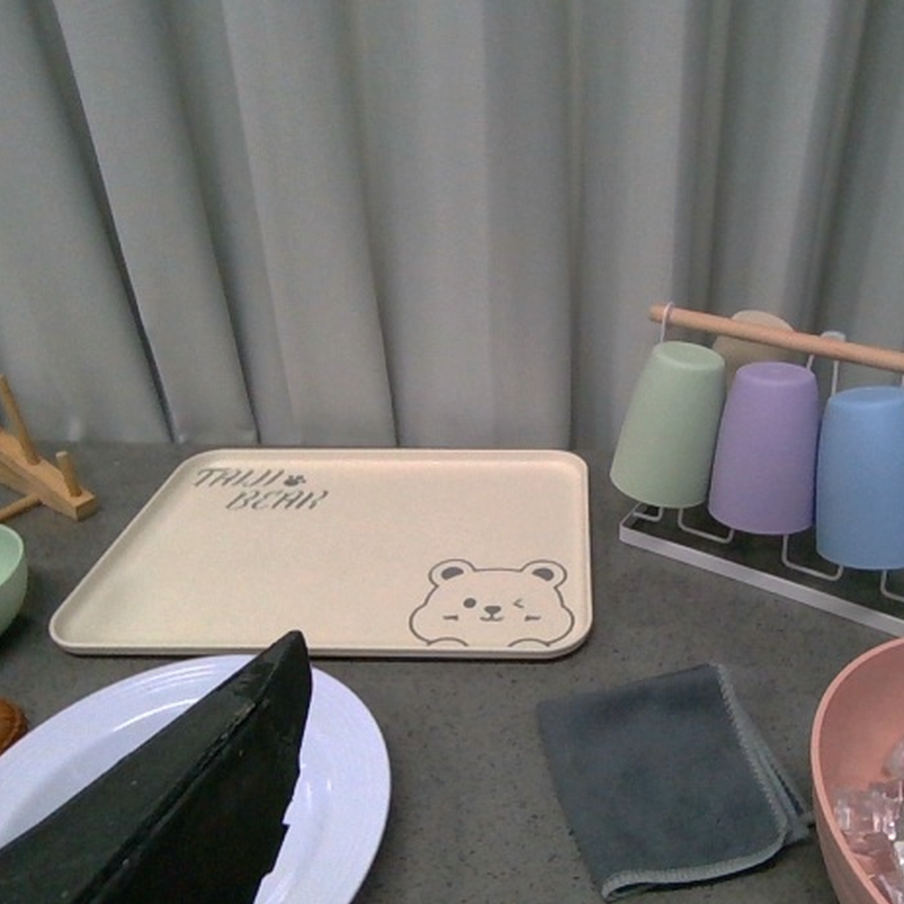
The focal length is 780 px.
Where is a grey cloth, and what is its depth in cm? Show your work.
Pixel: (677, 778)
Endpoints: (561, 807), (772, 757)
Size in pixels = sqrt((772 - 561)^2 + (807 - 757)^2) = 217 px
Real size: about 12.0 cm
Distance = focal length * real size / size in pixels = 780 * 12.0 / 217 = 43.1 cm
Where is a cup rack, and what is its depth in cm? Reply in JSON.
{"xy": [823, 347], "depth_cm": 54.9}
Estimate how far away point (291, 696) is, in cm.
9.3
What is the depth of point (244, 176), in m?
0.664
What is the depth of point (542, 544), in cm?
63.8
